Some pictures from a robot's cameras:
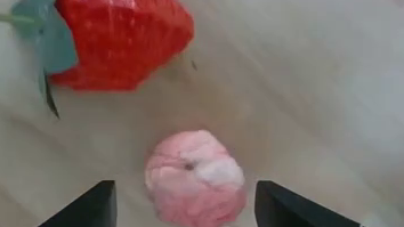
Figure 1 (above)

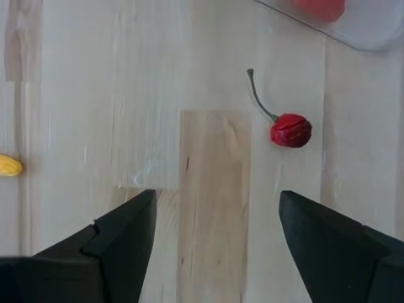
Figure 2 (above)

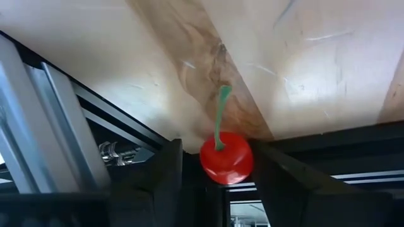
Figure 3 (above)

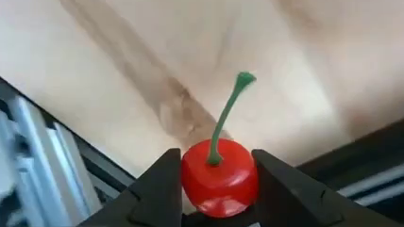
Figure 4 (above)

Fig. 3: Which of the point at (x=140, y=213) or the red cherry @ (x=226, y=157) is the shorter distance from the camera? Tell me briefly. That would be the point at (x=140, y=213).
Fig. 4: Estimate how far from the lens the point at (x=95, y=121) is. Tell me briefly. It's about 133 millimeters away.
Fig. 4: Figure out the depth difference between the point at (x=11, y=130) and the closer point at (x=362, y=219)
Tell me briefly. Looks like 66 millimeters.
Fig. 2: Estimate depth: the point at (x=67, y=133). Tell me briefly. Roughly 167 millimeters from the viewpoint.
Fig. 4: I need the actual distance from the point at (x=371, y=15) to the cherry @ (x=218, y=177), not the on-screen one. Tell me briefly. Somewhere around 78 millimeters.
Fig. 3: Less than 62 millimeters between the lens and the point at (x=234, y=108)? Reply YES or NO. NO.
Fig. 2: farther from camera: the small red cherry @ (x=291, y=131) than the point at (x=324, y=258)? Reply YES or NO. YES.
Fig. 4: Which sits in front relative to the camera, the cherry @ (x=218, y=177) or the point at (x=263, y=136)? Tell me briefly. The cherry @ (x=218, y=177) is nearer.
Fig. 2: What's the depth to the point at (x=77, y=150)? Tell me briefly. The camera is 167 millimeters from the point at (x=77, y=150).
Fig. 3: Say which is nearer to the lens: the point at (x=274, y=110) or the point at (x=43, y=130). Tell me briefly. The point at (x=43, y=130) is closest.
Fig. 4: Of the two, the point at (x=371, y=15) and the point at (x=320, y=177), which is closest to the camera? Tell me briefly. The closer one is the point at (x=371, y=15).
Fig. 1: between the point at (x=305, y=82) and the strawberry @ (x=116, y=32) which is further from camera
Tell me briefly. It would be the point at (x=305, y=82).
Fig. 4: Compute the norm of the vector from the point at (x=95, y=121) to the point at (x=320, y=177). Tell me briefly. It comes to 108 millimeters.
